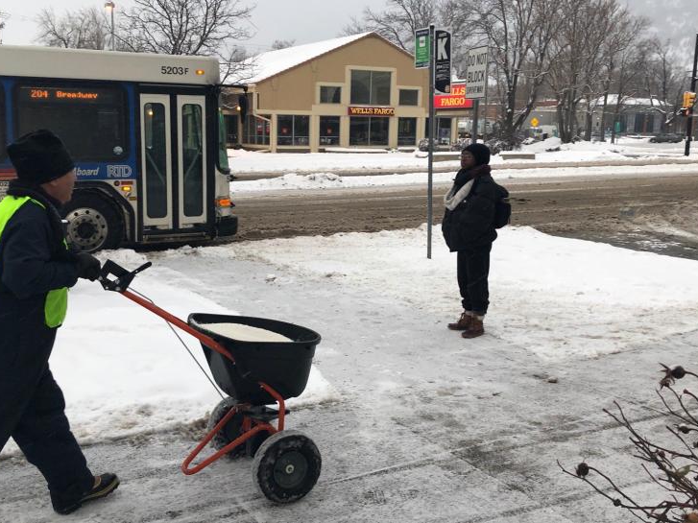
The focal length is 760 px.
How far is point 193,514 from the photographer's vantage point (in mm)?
3818

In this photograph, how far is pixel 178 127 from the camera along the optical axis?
459 inches

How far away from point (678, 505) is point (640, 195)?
21.4m

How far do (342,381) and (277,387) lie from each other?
216 cm

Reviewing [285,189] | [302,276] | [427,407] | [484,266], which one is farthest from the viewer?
[285,189]

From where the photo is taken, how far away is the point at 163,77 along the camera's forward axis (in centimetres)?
1146

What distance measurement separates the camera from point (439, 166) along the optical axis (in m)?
36.0

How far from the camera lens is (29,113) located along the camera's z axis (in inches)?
420

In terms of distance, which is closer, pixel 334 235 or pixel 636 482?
pixel 636 482

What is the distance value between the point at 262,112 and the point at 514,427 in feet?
159

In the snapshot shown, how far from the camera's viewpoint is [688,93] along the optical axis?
45794mm

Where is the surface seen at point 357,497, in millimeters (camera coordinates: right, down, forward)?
(45, 1267, 4096)

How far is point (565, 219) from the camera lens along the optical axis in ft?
55.4

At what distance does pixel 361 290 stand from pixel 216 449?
5.07 m

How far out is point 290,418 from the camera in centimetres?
515

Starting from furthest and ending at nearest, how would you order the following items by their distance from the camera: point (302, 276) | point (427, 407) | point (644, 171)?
point (644, 171) → point (302, 276) → point (427, 407)

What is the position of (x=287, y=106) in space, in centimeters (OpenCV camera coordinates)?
(-423, -1063, 5222)

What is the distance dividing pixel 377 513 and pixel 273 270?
681 centimetres

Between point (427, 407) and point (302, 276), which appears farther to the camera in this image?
point (302, 276)

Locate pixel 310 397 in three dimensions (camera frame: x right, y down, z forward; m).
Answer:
(-0.28, 0.99, 5.55)

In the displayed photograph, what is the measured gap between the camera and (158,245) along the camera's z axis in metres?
12.5

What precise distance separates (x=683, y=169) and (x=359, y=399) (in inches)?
1252

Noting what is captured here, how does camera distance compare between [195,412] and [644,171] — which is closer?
[195,412]
